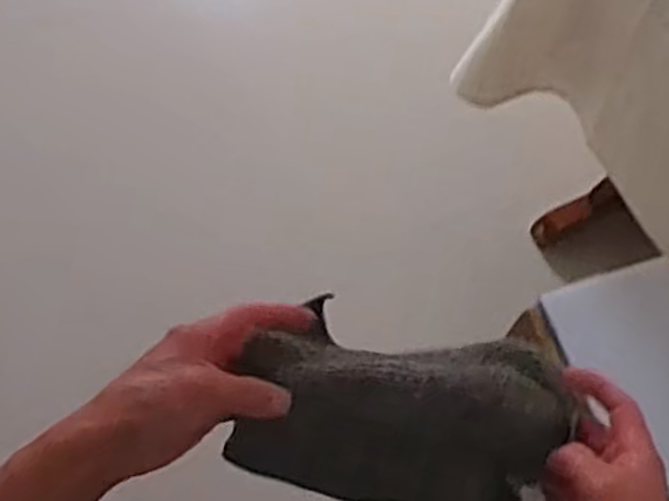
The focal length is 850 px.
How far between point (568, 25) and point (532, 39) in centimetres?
7.5

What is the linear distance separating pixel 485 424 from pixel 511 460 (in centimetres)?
4.3

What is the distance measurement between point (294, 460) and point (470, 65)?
0.882m

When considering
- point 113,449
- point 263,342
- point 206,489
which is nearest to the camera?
point 113,449

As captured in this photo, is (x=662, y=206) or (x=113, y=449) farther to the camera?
(x=662, y=206)

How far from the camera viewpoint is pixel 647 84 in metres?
1.090

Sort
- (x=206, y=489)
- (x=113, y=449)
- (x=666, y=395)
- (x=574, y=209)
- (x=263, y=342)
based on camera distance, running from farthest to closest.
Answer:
(x=574, y=209) → (x=206, y=489) → (x=666, y=395) → (x=263, y=342) → (x=113, y=449)

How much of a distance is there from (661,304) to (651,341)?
0.172 feet

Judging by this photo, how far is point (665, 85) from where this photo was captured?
1.062 m

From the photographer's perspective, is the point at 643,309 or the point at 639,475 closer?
the point at 639,475

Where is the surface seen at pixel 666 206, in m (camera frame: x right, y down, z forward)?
(0.451, -0.059, 1.158)

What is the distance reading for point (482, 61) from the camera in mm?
1299

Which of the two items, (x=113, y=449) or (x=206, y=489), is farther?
(x=206, y=489)

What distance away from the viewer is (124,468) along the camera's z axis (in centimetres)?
48.7

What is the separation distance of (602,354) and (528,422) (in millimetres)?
618

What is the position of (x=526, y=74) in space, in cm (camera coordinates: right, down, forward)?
(28.4, -25.9, 127.0)

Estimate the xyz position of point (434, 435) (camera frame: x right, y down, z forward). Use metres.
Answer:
(0.070, 0.130, 0.589)

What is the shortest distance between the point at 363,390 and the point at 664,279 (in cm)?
74.9

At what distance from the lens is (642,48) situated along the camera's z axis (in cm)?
106.9

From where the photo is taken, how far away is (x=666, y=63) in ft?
3.417

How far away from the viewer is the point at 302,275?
8.031 feet

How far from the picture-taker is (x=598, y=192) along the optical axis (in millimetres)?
1631

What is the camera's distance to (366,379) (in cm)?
55.1
